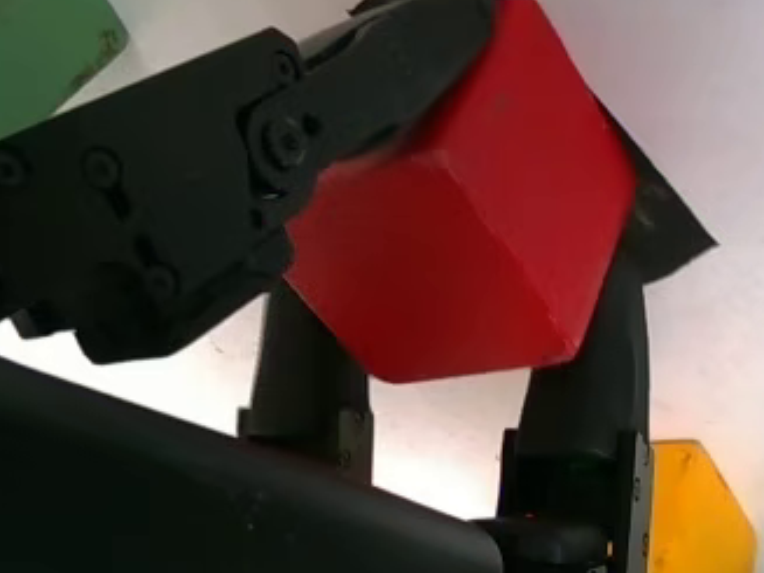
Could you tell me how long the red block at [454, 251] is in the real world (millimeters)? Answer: 63mm
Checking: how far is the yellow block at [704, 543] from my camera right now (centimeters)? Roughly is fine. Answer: 22cm
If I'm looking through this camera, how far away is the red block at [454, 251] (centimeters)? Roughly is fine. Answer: 13cm
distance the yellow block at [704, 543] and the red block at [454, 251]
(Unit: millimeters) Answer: 131mm
